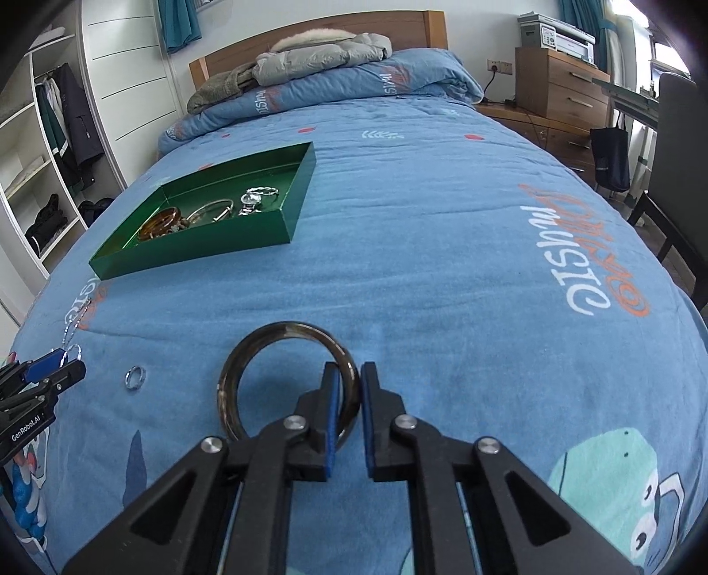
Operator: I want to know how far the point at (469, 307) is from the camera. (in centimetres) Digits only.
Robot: 15.8
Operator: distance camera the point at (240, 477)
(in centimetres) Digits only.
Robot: 5.9
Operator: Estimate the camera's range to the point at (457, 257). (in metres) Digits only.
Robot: 0.190
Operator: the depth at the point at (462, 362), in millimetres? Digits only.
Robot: 134
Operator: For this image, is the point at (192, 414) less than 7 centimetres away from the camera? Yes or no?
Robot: no
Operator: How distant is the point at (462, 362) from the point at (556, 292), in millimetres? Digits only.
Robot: 96
